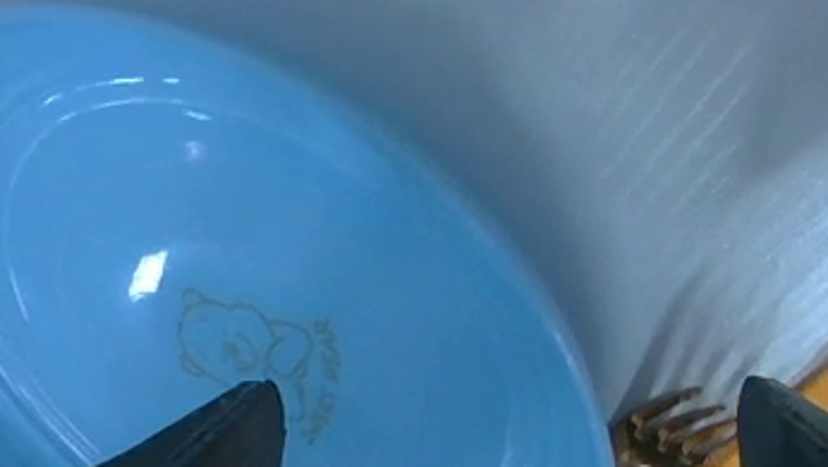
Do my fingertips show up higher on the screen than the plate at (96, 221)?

No.

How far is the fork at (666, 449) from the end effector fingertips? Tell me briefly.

About 7.1 cm from the fork at (666, 449).

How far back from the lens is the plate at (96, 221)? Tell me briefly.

Depth: 22.1 cm.

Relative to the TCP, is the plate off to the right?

No

